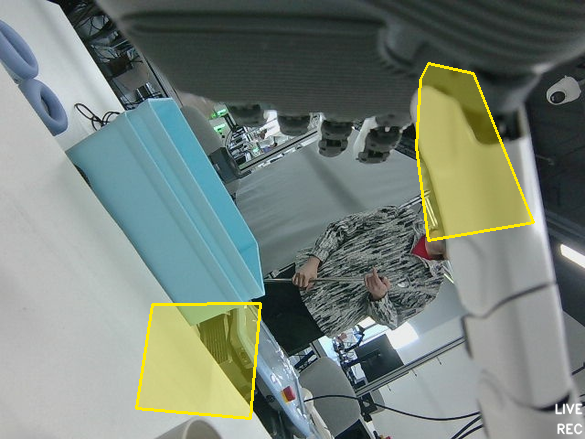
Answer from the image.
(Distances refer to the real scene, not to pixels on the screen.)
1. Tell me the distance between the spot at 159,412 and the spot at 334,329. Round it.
about 58 inches
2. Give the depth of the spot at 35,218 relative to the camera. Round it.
about 16 inches
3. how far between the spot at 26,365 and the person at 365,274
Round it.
about 65 inches
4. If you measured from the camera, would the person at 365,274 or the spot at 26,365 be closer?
the spot at 26,365
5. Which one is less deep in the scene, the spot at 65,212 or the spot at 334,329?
the spot at 65,212
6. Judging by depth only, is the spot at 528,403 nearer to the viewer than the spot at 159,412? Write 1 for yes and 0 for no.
1
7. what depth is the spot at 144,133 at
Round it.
about 22 inches
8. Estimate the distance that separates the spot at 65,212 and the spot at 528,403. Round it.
about 19 inches
